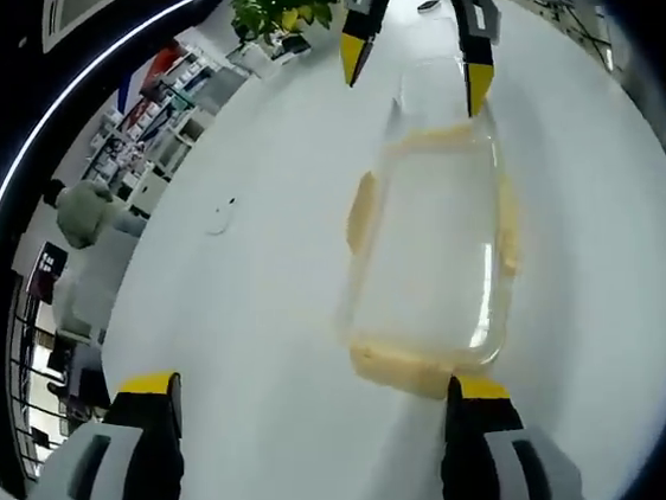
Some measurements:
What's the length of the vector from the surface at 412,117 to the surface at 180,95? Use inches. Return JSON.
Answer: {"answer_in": 176.2}
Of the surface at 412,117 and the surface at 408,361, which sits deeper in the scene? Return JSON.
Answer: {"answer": "surface at 412,117"}
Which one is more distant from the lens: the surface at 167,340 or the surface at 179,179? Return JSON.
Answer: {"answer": "surface at 179,179"}
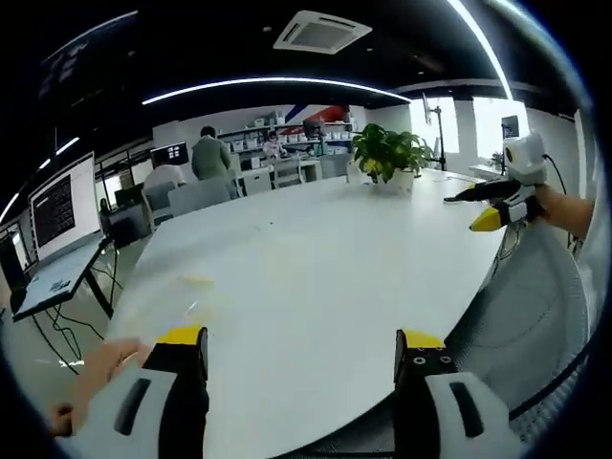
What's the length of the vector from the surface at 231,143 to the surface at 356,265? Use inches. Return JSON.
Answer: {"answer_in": 235.0}
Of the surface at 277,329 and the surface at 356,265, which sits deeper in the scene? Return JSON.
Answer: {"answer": "surface at 356,265"}
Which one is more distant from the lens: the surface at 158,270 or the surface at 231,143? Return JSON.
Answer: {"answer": "surface at 231,143"}
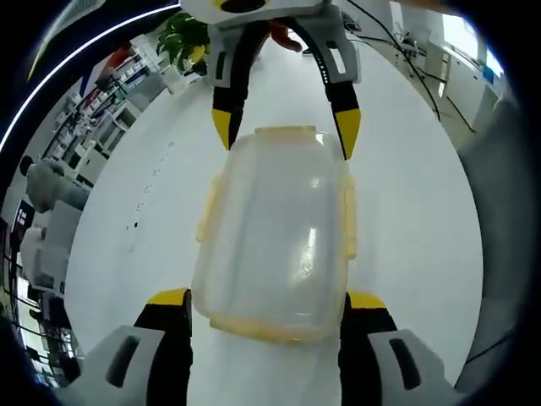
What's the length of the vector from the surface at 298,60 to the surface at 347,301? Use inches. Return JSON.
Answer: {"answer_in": 25.5}
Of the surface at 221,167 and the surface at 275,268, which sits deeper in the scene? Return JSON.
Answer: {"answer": "surface at 221,167"}
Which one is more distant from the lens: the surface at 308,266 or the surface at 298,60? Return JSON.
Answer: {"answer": "surface at 298,60"}
